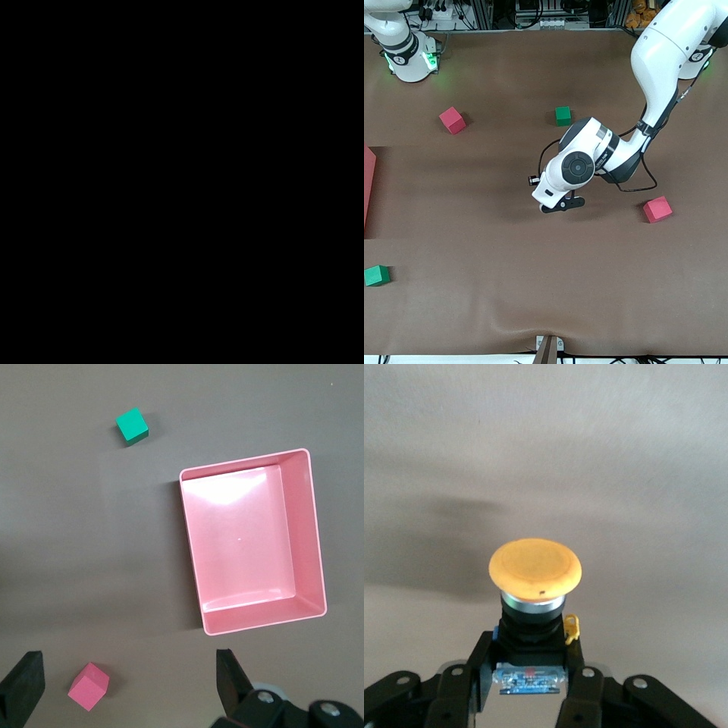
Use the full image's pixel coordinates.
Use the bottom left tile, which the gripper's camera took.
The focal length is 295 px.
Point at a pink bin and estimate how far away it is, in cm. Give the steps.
Position in the image: (315, 527)
Opposite edges: (242, 460), (270, 625)
Size in pixels = sqrt((270 - 242)^2 + (625 - 460)^2) = 167 px
True size: about 32.7 cm
Depth = focal length * true size / size in pixels = 295 * 32.7 / 167 = 57.8 cm
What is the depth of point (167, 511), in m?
0.639
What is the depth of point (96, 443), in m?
0.621
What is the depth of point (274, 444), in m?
0.621
